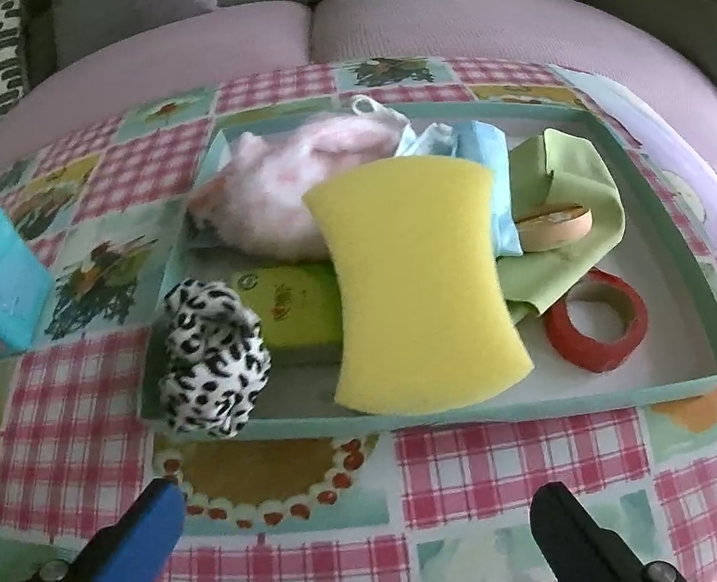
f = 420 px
If I'm looking through this camera, how far away is the spot at column 454, row 227? Use centimeters. Number only.
15.1
Between the spot at column 268, row 156 and the spot at column 44, row 118, what's closest to the camera?
spot at column 268, row 156
Where along the depth axis is the spot at column 535, row 160, counting from the camera? Use centimeters. Number only.
24.0
How far does the spot at column 587, row 244 lie from the point of view of this shot? Use centimeters. Number only.
20.1
